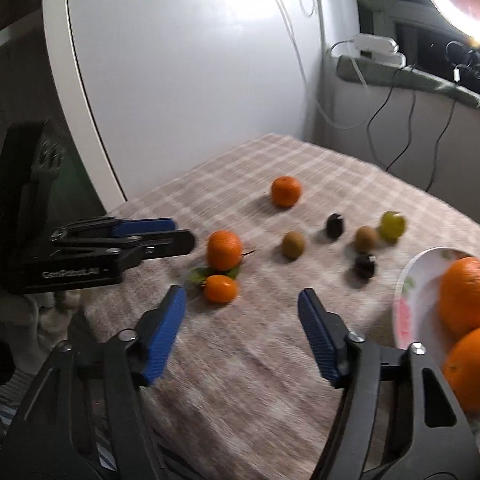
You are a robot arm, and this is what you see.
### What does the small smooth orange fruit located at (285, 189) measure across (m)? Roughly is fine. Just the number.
0.04

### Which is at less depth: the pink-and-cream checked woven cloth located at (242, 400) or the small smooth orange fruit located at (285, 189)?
pink-and-cream checked woven cloth

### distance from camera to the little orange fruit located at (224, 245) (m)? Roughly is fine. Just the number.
0.20

